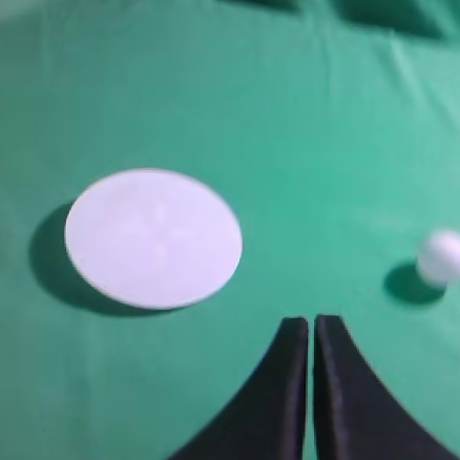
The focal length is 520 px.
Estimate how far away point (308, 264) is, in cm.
38.2
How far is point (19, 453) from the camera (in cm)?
26.1
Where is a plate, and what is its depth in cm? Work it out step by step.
Location: (153, 239)
Opposite edges: (64, 238), (242, 238)
Size in pixels = 242 − 64 = 178 px
Physical size ≈ 11.8 cm
Depth = focal length × physical size ÷ size in pixels = 520 × 11.8 ÷ 178 = 34.5 cm
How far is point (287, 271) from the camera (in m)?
0.373
